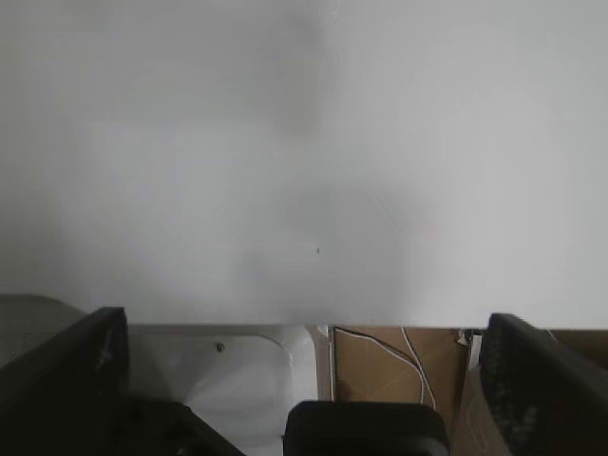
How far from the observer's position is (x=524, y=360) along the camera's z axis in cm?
10.3

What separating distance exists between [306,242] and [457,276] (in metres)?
0.088

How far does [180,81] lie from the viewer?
25.5cm

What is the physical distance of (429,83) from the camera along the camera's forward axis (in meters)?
0.246

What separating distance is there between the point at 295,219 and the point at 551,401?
0.191 metres

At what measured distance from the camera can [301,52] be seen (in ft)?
0.802

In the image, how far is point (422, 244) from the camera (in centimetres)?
27.2

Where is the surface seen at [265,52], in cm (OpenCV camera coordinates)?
(-2.1, -8.3, 24.6)

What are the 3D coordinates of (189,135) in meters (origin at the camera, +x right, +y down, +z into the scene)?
(-0.064, -0.044, 0.264)

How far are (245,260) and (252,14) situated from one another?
133 mm

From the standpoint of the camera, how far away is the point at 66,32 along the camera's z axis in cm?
25.2

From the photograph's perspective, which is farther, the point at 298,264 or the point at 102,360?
the point at 298,264

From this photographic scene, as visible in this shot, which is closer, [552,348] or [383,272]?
[552,348]

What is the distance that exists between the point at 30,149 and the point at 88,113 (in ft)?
0.138

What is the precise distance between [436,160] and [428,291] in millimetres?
76

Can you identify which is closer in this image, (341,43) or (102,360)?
(102,360)

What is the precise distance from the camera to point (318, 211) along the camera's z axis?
0.272m

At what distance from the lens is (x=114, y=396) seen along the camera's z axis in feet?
0.370

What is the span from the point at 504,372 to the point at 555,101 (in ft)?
0.594

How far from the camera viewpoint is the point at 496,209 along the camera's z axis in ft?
0.868

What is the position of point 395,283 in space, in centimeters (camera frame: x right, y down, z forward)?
(5.1, 3.9, 28.1)
